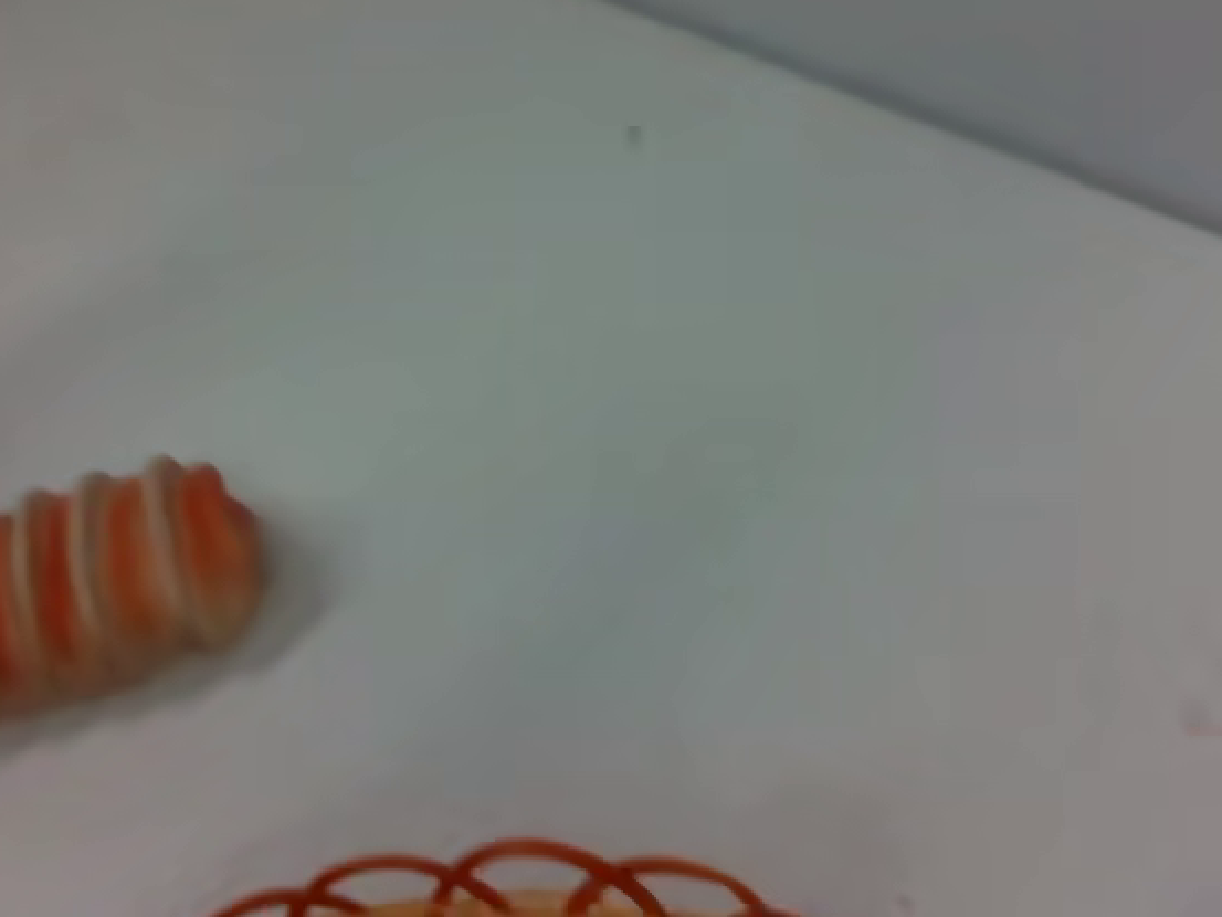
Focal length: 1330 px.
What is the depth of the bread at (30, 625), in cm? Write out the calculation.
Real size: about 5.7 cm
Edge pixels: (2, 513), (52, 707)
Apparent size = sqrt((52 - 2)^2 + (707 - 513)^2) = 200 px
Depth = focal length * real size / apparent size = 1330 * 5.7 / 200 = 37.9 cm
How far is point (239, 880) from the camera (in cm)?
35.1
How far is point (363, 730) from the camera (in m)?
0.37
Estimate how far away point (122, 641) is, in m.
0.37
